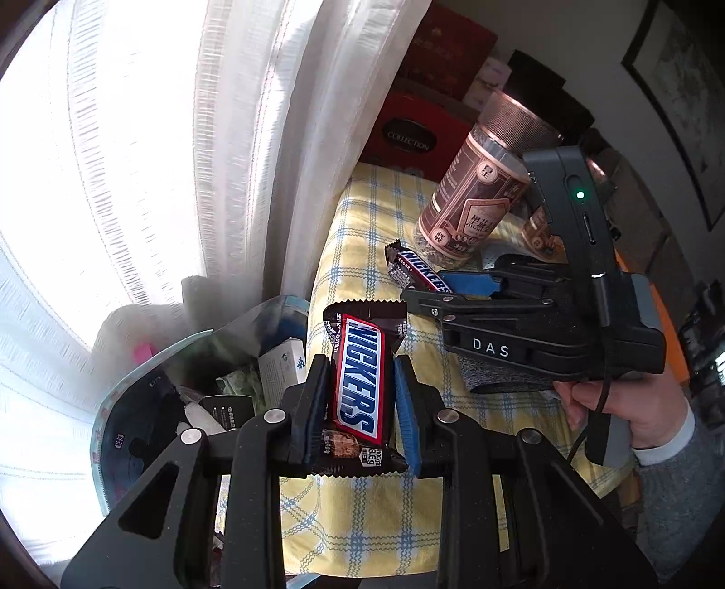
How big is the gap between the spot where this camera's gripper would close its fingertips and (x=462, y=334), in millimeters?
54

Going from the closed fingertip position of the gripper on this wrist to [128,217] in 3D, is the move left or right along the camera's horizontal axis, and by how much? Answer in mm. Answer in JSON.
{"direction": "left", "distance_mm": 175}

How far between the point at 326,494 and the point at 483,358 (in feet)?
0.370

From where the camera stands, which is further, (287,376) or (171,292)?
(287,376)

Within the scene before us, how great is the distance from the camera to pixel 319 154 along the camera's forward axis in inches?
10.16

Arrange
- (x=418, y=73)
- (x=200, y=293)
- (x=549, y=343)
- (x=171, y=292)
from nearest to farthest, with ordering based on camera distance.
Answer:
(x=549, y=343), (x=171, y=292), (x=200, y=293), (x=418, y=73)

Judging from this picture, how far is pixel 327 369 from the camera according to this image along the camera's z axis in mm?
110

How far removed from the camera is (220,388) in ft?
1.407

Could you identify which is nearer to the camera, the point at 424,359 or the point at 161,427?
the point at 424,359

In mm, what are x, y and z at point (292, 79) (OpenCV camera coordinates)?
(-55, -175, 177)

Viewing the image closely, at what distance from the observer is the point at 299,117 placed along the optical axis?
25.5cm

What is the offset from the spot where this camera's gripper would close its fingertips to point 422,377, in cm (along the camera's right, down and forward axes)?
(4.3, 2.3, 5.2)

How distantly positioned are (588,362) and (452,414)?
7.6 centimetres

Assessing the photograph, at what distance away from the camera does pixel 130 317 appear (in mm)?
226

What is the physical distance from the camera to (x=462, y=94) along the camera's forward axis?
0.493 metres

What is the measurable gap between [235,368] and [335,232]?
1.229ft

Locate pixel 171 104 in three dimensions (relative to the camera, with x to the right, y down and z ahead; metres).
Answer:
(-0.136, -0.136, 0.134)

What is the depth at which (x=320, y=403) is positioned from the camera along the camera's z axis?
91mm

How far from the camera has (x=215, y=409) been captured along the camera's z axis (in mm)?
290

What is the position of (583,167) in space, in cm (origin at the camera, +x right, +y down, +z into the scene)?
(8.9, -5.0, 7.7)

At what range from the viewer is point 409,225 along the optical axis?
0.915ft

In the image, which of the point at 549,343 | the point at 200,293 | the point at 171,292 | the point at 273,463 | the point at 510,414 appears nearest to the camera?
the point at 273,463

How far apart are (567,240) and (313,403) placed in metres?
0.119

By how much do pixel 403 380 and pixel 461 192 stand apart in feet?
0.527

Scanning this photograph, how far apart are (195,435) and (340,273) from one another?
167 mm

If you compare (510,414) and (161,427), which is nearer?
(510,414)

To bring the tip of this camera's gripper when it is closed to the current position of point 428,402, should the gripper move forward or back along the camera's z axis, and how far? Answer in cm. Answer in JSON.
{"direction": "back", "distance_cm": 4.0}
